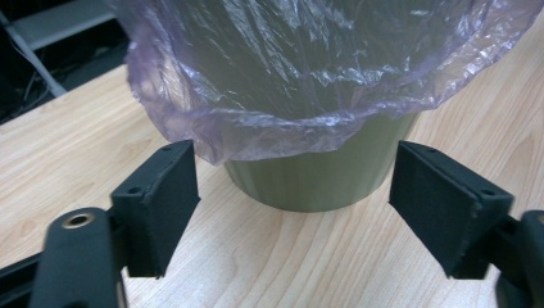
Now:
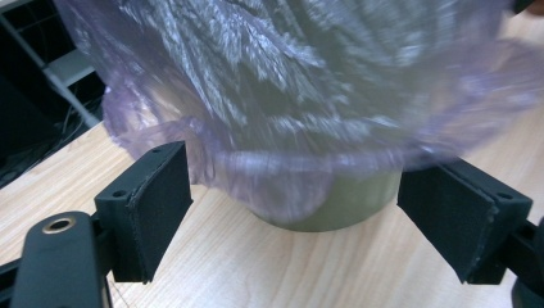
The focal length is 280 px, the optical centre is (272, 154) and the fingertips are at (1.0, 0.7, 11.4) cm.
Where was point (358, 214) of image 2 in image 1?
[348, 197]
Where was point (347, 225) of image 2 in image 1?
[336, 207]
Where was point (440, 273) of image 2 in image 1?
[421, 257]
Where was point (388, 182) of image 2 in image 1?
[380, 169]
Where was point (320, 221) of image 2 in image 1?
[311, 201]
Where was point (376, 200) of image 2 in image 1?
[366, 186]
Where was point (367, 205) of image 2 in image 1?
[358, 189]
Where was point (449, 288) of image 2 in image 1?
[429, 270]
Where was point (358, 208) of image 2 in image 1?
[349, 190]
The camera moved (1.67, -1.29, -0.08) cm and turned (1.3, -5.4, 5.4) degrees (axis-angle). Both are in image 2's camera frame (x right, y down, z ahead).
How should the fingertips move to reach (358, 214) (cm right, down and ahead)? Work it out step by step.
Match in image 1: (348, 197)
Lens distortion: small
With the camera's turn undone = (348, 197) rotated by (-1.3, 5.4, -5.4) degrees = (382, 196)
Parallax in x = 382 - 358 = 24 px
Pixels from centre = 382 - 272 = 110 px
Depth = (focal length × move right - pixels from centre × move ahead) / parallax = (280 × 1.67 - 110 × (-0.08)) / 24 = (467.6 - (-8.8)) / 24 = 476.4 / 24 = 19.8 cm
Right of the camera = (x - centre x) × depth / focal length = (358 - 272) × 19.8 / 280 = 6.1 cm
Down from the camera = (y - centre y) × depth / focal length = (214 - 154) × 19.8 / 280 = 4.2 cm
From the fingertips = (right, down, depth) - fingertips = (6.1, 4.2, 19.8) - (1.0, 0.7, 11.4) = (5.1, 3.5, 8.4) cm
Between the fingers? no
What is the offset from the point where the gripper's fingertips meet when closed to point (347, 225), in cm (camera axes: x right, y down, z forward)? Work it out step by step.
Match in image 1: (336, 207)
Lens distortion: small
With the camera's turn undone = (336, 207) rotated by (-1.3, 5.4, -5.4) degrees = (370, 207)
Parallax in x = 370 - 347 = 23 px
Pixels from centre = 370 - 272 = 98 px
Depth = (focal length × move right - pixels from centre × move ahead) / parallax = (280 × 1.67 - 98 × (-0.08)) / 23 = (467.6 - (-7.84)) / 23 = 475.44 / 23 = 20.7 cm
Right of the camera = (x - centre x) × depth / focal length = (347 - 272) × 20.7 / 280 = 5.5 cm
Down from the camera = (y - centre y) × depth / focal length = (225 - 154) × 20.7 / 280 = 5.2 cm
From the fingertips = (right, down, depth) - fingertips = (5.5, 5.2, 20.7) - (1.0, 0.7, 11.4) = (4.5, 4.5, 9.3) cm
Between the fingers? no
